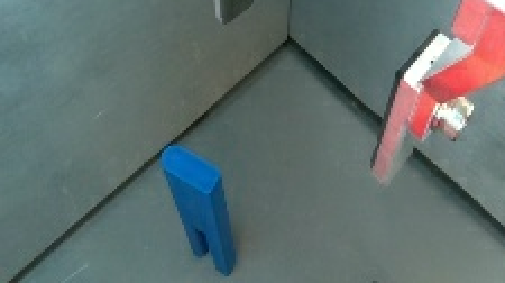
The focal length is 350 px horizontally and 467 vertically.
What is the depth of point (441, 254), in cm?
29.8
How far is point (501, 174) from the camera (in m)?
0.30
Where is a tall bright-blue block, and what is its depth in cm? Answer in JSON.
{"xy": [198, 210], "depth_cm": 23.0}
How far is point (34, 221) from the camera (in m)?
0.29
